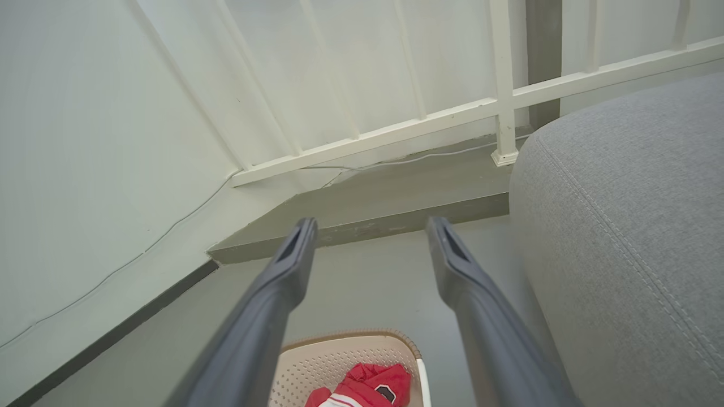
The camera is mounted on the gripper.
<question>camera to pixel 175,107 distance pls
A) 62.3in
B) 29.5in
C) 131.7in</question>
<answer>B</answer>
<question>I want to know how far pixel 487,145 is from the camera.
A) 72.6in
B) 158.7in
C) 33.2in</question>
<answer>C</answer>
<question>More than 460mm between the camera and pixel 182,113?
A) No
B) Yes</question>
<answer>B</answer>
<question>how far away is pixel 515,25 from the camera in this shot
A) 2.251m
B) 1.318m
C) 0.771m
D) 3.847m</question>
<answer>C</answer>
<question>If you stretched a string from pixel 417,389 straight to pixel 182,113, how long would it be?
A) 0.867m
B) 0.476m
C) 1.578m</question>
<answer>A</answer>
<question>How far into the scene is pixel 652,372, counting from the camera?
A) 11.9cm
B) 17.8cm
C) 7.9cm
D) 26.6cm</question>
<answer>B</answer>
